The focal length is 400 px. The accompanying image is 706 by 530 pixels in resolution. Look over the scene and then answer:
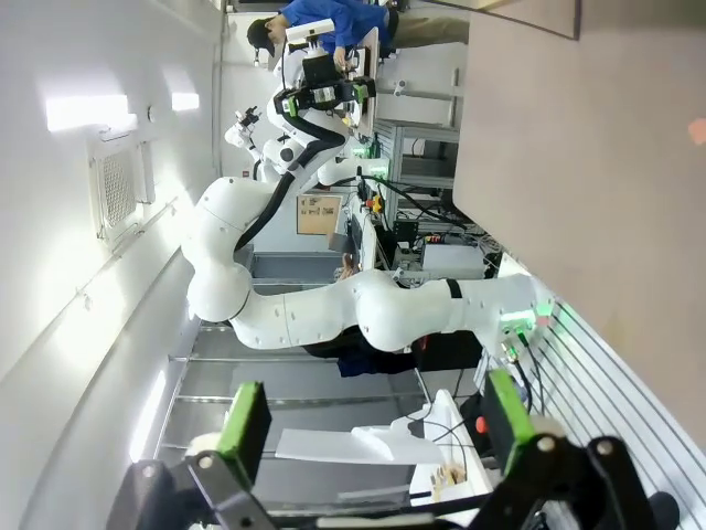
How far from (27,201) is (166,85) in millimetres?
2278

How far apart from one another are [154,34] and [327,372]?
3.55m

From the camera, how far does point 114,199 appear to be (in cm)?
245.4

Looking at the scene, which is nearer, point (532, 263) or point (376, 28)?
point (532, 263)

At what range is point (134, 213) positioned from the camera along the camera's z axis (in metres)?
2.82

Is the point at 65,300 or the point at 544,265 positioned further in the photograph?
the point at 65,300

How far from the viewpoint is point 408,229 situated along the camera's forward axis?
214.1 cm

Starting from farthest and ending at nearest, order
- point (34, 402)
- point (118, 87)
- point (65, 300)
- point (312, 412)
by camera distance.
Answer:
1. point (312, 412)
2. point (118, 87)
3. point (65, 300)
4. point (34, 402)

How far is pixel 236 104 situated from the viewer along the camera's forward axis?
4.96 m

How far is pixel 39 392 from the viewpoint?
4.926 ft

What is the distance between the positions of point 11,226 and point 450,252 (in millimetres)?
2191

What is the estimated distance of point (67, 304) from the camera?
186.5 cm

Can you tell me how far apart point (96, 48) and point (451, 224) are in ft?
8.37

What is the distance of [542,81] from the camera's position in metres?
0.53

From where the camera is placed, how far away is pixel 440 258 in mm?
1946

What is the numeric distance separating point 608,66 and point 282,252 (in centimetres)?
513.2

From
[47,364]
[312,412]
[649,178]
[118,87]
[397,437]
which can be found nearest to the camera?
[649,178]

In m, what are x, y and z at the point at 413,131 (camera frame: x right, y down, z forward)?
(0.305, -0.724, 1.928)

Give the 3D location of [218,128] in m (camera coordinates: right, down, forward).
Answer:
(-1.879, -2.017, 5.064)

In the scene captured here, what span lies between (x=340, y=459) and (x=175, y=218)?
3680 millimetres

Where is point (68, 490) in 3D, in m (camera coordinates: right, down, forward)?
(-1.635, 1.248, 1.596)

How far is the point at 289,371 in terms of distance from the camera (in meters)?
3.70

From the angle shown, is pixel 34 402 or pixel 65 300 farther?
pixel 65 300
